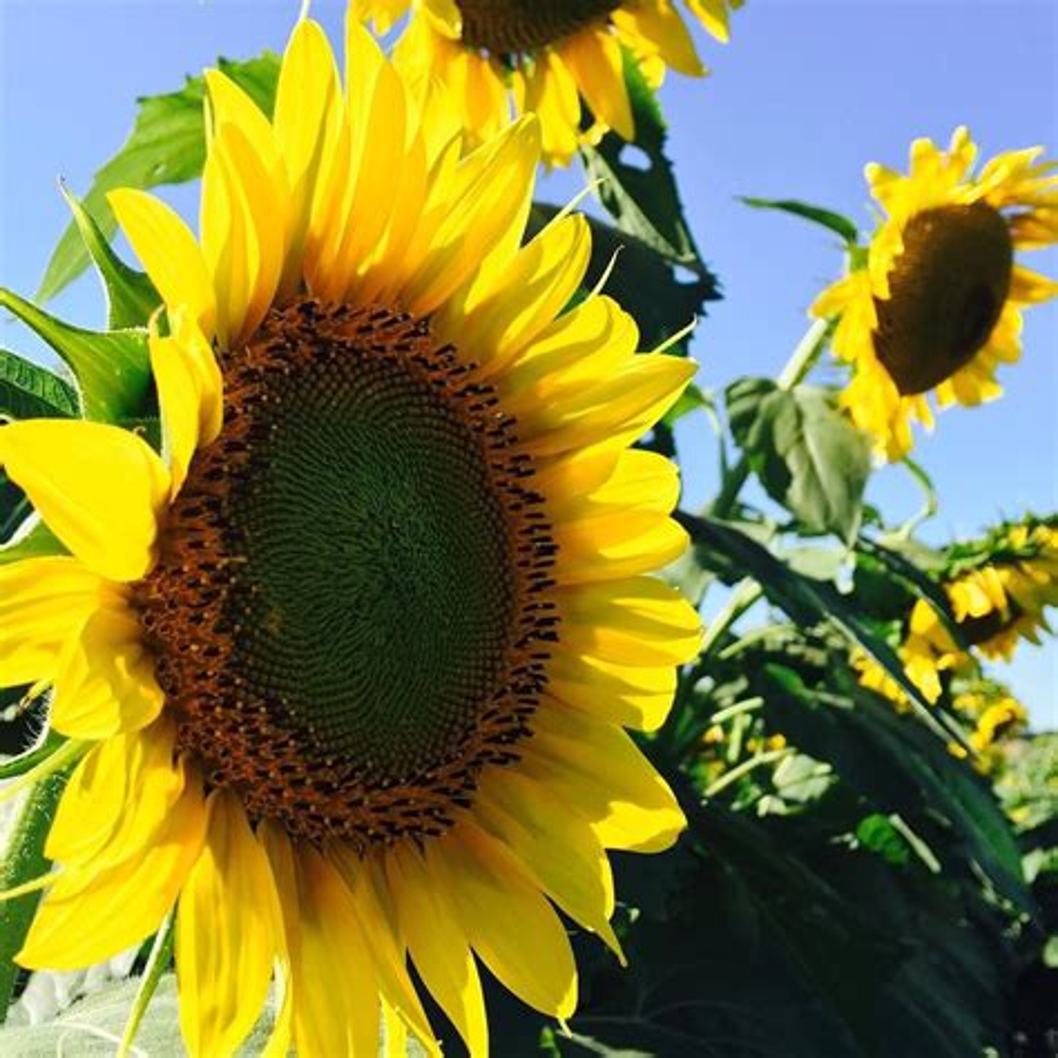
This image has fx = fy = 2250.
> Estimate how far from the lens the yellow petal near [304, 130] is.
Roughly 60.4 cm from the viewpoint.
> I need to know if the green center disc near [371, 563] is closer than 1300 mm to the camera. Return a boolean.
true
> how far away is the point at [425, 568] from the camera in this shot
That's 63.3 cm.
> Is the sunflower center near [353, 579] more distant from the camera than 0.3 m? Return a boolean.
true
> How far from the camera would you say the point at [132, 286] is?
It's roughly 58.5 cm from the lens.
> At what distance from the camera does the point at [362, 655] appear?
Maybe 61.4 cm.
